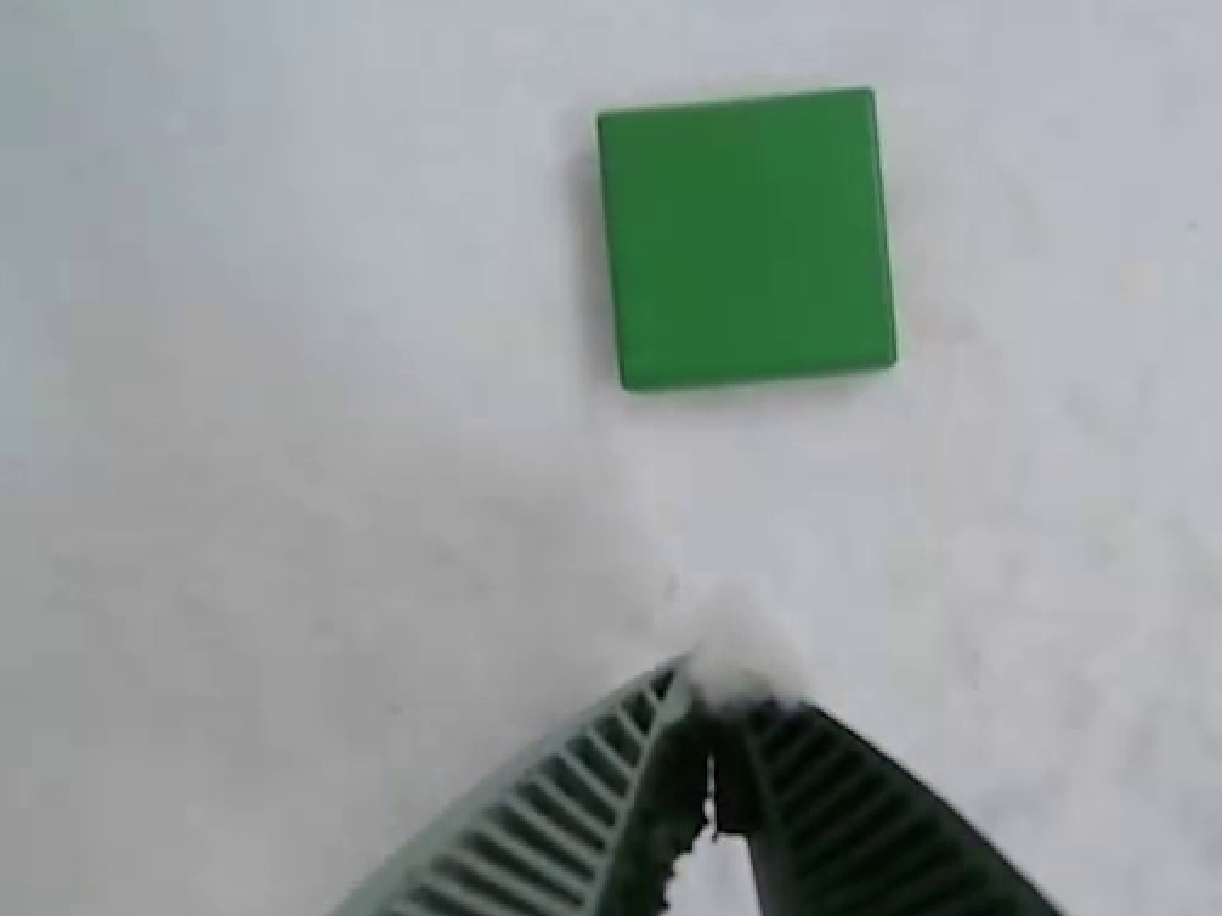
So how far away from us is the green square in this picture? 13.6 centimeters
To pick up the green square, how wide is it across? 3.4 centimeters
